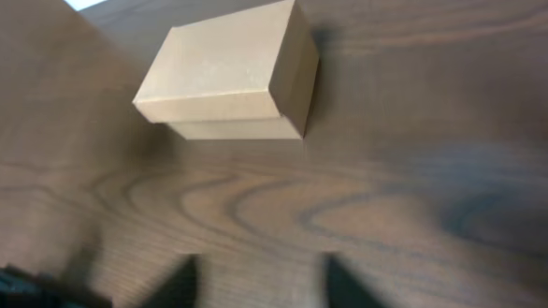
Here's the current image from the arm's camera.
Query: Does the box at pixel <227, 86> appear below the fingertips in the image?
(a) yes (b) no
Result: b
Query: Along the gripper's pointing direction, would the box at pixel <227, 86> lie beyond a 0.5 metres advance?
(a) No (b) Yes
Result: a
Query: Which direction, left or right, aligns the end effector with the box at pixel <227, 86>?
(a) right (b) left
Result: b
